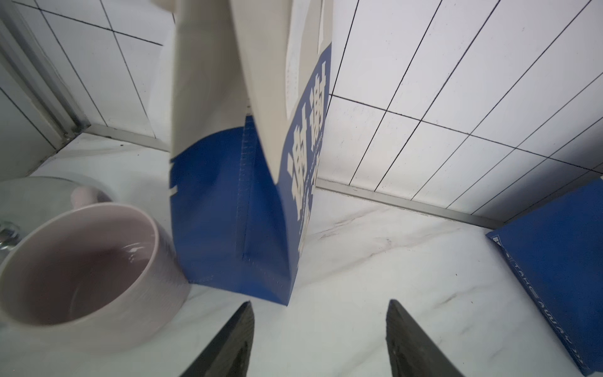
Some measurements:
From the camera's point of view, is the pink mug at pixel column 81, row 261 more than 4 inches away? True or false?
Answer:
True.
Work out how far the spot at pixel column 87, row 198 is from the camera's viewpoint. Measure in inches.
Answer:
7.2 inches.
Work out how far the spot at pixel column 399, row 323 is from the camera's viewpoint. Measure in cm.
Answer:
7.9 centimeters.
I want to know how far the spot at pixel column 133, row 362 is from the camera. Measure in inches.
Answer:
7.2 inches.
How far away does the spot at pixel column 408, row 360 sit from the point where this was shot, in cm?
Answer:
7.1 centimeters.
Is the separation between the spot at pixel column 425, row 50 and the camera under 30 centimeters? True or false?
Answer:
True.
